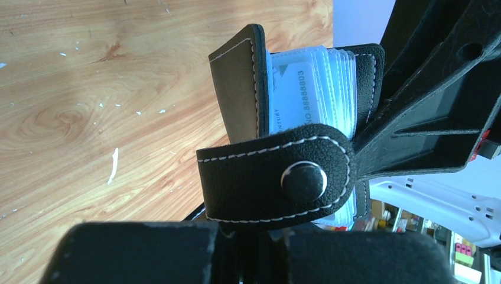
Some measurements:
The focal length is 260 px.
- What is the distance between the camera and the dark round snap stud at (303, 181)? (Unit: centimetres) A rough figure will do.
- 7 centimetres
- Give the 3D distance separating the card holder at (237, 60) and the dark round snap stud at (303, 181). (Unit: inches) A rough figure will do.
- 2 inches
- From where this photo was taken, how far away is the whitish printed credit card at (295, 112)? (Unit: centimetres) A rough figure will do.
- 10 centimetres
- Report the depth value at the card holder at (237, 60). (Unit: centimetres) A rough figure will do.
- 10 centimetres
